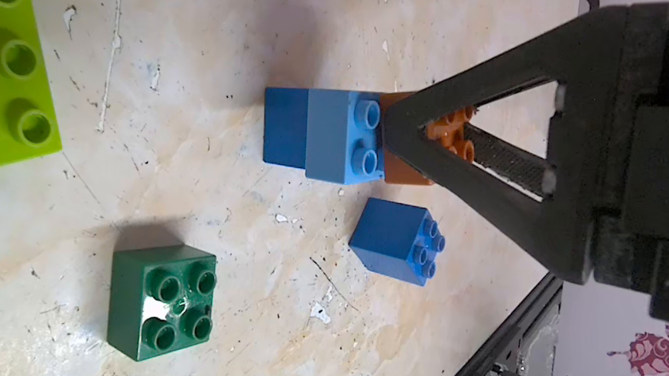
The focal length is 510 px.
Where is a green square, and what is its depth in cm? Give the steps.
Pixel: (160, 309)
Opposite edges: (109, 299), (212, 306)
Apparent size = sqrt((212 - 109)**2 + (306 - 299)**2) = 103 px
Actual size ~ 3.6 cm
Distance from the camera = focal length * actual size / apparent size = 510 * 3.6 / 103 = 17.8 cm
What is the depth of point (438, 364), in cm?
43.4
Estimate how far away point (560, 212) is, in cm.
13.8
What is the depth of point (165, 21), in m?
0.18
